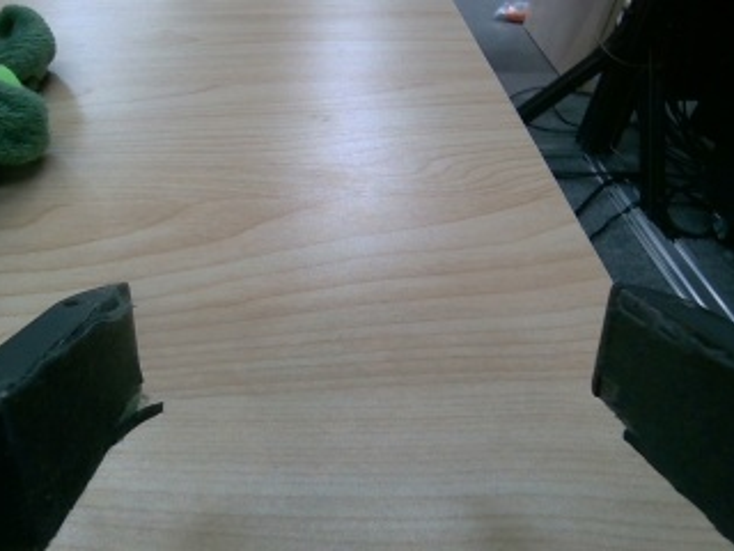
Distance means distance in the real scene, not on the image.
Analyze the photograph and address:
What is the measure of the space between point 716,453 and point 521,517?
5.9 centimetres

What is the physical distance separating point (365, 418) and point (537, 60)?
199.8 cm

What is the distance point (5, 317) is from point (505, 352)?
0.15 meters

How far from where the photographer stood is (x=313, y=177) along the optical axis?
0.20 meters

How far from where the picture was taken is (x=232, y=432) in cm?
12.7

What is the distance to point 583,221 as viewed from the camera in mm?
1253

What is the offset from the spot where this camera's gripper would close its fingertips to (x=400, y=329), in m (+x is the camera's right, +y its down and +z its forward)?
(0.011, 0.010, 0.041)

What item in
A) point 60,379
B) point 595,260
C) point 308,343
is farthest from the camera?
point 595,260

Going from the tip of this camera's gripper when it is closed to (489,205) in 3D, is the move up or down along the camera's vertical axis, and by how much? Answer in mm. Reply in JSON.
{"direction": "up", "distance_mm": 34}

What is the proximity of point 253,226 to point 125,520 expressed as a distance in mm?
105

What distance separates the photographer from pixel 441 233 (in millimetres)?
185

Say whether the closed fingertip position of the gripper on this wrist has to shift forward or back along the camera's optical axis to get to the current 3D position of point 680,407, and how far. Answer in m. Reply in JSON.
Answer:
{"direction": "back", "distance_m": 0.036}

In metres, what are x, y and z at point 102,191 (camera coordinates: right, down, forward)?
(-0.106, -0.034, 0.191)

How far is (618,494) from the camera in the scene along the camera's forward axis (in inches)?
4.90

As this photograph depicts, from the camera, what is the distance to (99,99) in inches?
9.49

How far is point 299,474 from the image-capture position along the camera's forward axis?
12.1 centimetres

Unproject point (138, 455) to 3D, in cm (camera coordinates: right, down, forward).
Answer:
(-5.8, 4.6, 12.1)

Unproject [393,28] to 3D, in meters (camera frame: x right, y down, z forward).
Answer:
(0.016, -0.156, 0.316)

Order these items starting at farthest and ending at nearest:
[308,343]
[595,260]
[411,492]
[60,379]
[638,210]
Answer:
[638,210]
[595,260]
[308,343]
[411,492]
[60,379]

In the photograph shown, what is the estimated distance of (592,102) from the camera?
140.5 cm

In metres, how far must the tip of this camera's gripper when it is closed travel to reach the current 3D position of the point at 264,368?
0.04

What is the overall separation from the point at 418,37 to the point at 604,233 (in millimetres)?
1076

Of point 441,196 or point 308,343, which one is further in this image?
point 441,196

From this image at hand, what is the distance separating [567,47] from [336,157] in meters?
1.79

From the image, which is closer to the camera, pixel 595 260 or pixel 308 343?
pixel 308 343

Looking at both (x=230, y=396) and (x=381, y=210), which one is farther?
(x=381, y=210)

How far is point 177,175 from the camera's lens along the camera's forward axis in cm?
20.1
